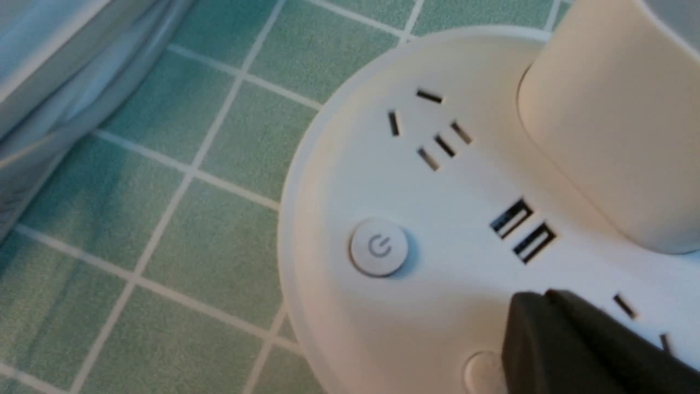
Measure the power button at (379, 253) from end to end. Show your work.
Physical size ≈ 1.5 cm
Edges: (379, 218), (379, 276)
Size in pixels = 276 - 218 = 58 px
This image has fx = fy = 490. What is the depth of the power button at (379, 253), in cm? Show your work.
Depth = focal length * physical size / size in pixels = 490 * 1.5 / 58 = 12.7 cm
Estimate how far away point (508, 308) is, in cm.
12.6
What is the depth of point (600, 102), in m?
0.11
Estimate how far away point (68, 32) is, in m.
0.15
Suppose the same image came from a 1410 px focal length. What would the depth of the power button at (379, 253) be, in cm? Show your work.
Depth = focal length * physical size / size in pixels = 1410 * 1.5 / 58 = 36.5 cm
